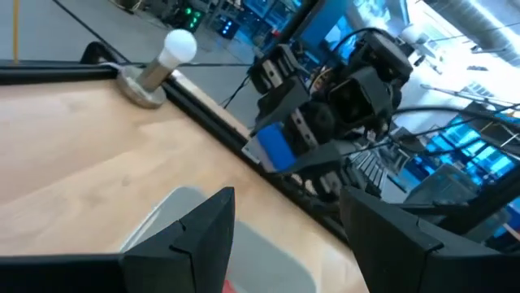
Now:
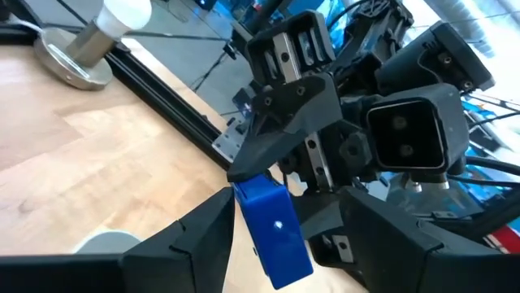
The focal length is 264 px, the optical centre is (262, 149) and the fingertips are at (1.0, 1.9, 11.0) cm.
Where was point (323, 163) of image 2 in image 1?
[309, 132]
